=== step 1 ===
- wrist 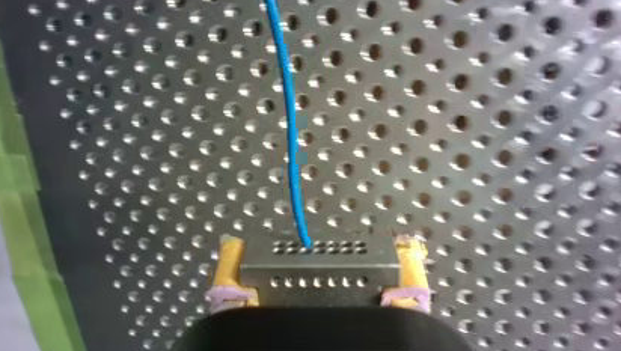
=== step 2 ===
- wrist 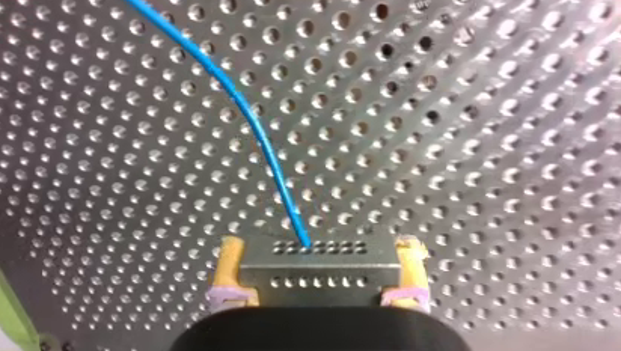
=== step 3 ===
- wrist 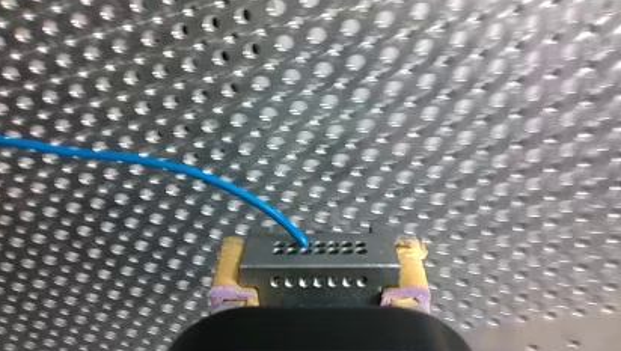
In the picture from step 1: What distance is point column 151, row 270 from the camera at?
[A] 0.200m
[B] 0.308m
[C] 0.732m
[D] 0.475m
B
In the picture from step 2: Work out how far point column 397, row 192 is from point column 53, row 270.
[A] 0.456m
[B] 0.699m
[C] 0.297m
C
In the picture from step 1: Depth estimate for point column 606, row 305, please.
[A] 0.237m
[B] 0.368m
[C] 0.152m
A
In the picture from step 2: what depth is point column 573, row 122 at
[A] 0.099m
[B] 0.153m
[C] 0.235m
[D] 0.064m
C
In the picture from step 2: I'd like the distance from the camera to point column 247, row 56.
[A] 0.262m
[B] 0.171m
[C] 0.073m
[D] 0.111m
A
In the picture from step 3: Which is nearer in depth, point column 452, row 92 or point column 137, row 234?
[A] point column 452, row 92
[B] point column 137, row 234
A
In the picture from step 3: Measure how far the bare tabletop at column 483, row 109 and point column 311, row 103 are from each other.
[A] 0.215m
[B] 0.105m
B
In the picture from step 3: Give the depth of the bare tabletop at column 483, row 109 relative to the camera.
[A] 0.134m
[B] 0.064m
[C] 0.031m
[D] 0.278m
D
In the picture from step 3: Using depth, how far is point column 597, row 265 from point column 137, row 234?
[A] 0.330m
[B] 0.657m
A
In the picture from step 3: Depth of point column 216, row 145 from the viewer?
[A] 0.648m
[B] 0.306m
B
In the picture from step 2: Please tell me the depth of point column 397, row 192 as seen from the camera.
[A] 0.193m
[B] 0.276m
B
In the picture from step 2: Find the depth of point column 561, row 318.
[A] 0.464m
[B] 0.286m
B
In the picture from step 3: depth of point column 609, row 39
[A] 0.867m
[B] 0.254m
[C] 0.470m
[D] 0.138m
B
